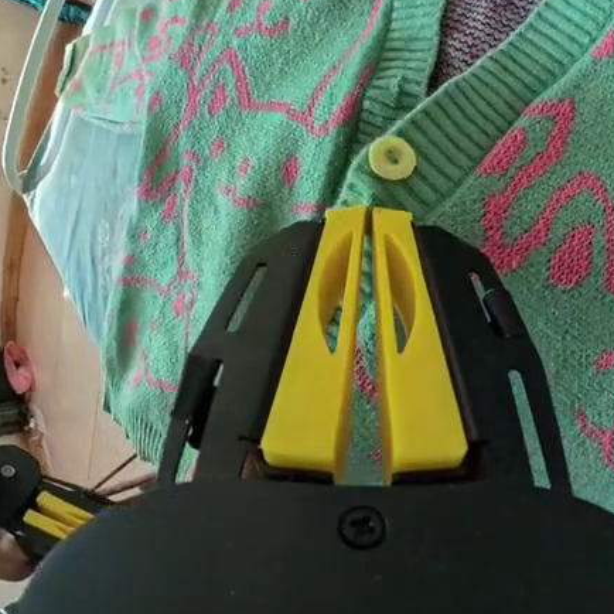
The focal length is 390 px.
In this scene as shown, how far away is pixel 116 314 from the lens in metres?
0.477

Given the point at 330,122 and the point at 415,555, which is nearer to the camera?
the point at 415,555

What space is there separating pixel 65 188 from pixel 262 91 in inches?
20.96

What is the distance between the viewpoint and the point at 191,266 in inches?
15.19

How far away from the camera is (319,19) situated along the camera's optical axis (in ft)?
0.870

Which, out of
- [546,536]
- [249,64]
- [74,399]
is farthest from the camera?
[74,399]

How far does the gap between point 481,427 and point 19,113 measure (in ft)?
3.101

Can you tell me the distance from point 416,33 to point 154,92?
312 mm

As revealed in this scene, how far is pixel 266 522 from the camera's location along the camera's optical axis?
0.053m

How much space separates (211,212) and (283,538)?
34.4cm

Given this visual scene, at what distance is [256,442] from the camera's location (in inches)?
2.73

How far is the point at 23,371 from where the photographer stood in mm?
3087

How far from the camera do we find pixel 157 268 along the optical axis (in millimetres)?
428

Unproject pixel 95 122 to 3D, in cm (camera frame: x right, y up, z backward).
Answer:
(-34.6, 27.0, -53.9)

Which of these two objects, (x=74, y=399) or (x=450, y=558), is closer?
(x=450, y=558)

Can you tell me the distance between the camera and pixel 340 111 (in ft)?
0.833

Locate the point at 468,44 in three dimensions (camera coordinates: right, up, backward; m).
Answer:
(0.100, 0.162, -0.196)

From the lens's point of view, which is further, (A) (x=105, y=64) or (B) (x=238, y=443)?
(A) (x=105, y=64)

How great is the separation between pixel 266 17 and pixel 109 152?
35.7cm

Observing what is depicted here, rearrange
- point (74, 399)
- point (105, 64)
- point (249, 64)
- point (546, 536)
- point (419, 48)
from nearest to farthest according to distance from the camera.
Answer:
point (546, 536) → point (419, 48) → point (249, 64) → point (105, 64) → point (74, 399)

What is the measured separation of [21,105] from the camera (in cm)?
63.5

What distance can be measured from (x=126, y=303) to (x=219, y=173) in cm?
21.5

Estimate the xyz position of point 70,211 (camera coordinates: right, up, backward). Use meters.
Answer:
(-0.434, 0.151, -0.643)
